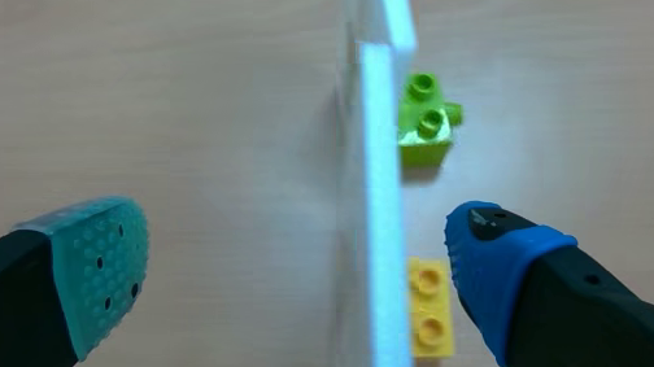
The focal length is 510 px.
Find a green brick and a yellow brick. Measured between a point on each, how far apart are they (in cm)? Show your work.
Green brick: pixel (426, 125), depth ≈ 20.2 cm
Yellow brick: pixel (430, 310), depth ≈ 18.7 cm
Gap in the image plane ≈ 7.1 cm
Depth gap = 20.2 - 18.7 = 1.5 cm
Distance = sqrt(gap in the image plane^2 + depth gap^2) = sqrt(7.1^2 + 1.5^2) = 7.3 cm
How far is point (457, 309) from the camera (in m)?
0.20
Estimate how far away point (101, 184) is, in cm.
20.8
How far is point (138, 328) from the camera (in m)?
0.19
